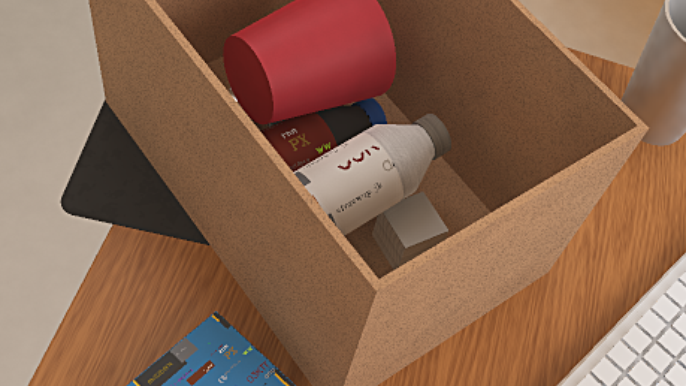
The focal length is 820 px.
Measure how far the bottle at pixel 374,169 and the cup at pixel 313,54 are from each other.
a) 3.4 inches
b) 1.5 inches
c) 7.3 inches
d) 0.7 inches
a)
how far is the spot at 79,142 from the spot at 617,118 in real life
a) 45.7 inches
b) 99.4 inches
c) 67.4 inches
a)
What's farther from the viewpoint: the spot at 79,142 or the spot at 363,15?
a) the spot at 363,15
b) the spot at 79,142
b)
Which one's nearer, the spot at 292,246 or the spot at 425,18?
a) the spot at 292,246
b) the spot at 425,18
a)
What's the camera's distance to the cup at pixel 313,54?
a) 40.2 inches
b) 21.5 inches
b)
